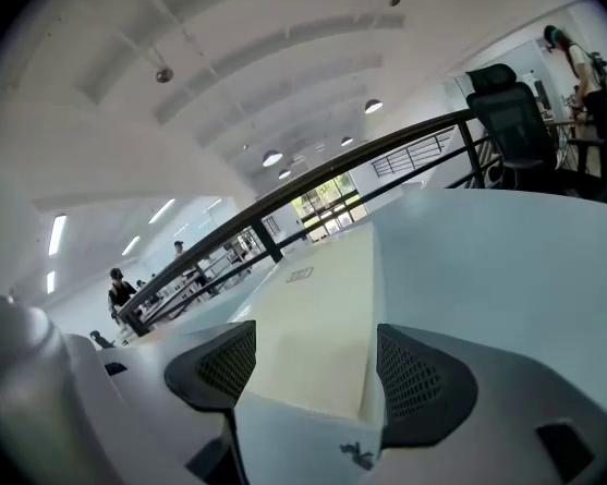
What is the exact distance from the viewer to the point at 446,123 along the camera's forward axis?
0.650 metres

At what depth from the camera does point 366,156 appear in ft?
2.348

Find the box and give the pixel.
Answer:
(315,290)

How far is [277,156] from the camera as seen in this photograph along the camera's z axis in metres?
4.178

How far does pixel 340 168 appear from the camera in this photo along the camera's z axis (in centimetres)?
73.4

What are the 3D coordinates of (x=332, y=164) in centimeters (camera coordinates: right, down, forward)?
(13.6, -37.3, 72.7)

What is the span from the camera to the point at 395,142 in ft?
2.265

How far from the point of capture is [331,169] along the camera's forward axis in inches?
28.86

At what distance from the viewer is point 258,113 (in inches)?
140.24

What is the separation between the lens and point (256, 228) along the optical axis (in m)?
0.806

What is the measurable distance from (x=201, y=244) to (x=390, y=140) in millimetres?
1123

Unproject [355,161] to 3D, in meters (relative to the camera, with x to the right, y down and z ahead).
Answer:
(0.249, -0.391, 0.724)
